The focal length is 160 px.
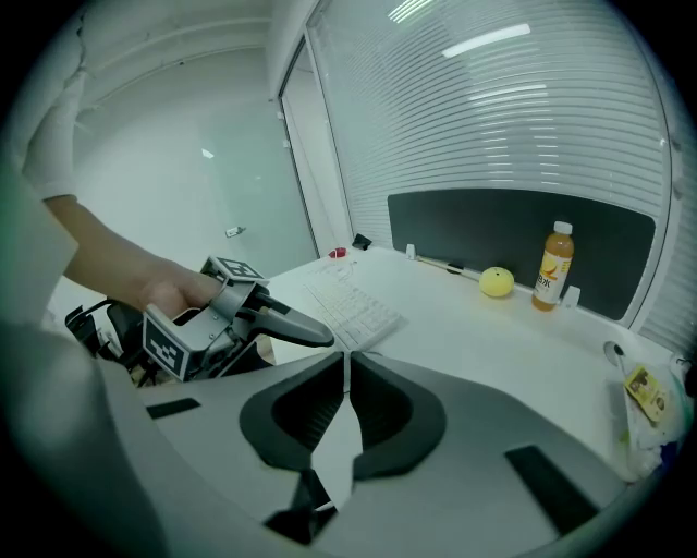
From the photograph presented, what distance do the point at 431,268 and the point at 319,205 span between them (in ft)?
5.664

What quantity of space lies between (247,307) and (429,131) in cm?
60.0

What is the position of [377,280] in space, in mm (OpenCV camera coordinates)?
(89, 14, 512)

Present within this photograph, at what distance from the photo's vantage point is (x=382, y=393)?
2.80 inches

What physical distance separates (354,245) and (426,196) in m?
0.454

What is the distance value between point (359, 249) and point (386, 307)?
0.522m

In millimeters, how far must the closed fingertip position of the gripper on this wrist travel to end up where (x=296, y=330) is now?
72

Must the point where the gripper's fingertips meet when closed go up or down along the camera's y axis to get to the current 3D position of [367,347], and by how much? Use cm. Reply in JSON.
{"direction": "down", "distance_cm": 7.7}

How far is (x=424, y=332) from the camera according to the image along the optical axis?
29.5 centimetres

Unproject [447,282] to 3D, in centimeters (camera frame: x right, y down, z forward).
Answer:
(27.3, 1.9, 42.0)

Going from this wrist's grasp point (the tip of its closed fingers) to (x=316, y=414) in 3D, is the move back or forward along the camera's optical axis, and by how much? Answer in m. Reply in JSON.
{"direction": "back", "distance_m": 0.031}

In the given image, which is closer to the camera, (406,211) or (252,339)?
(252,339)

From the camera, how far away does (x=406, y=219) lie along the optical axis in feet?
1.826

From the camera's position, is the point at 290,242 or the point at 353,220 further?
the point at 290,242

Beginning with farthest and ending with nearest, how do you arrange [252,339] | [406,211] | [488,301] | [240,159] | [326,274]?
[240,159], [326,274], [406,211], [488,301], [252,339]

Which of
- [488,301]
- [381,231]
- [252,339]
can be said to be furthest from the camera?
[381,231]

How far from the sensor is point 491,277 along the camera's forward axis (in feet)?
1.013

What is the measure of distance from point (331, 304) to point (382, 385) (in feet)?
1.112

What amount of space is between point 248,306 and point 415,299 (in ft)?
1.173

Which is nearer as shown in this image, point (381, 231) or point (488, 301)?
point (488, 301)

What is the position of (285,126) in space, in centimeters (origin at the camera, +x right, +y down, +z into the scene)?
(-63.3, -149.9, 126.0)

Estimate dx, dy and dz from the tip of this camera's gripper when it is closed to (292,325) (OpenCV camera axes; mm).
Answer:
(-51, -2, 55)

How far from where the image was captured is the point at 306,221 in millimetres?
1680

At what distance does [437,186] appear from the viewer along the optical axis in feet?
1.391

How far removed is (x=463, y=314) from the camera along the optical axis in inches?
12.09

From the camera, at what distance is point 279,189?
4.799 ft

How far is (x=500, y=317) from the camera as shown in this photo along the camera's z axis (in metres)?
0.266
